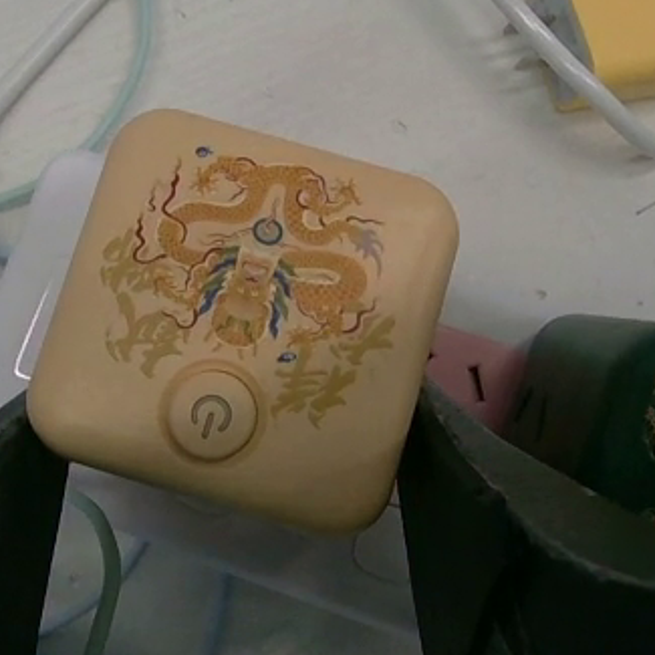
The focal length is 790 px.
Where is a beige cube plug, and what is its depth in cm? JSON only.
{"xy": [236, 345], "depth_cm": 11.1}
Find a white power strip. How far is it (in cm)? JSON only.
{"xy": [353, 577], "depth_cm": 16.1}
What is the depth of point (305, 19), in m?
0.24
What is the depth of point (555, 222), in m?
0.24
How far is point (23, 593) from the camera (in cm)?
11.3
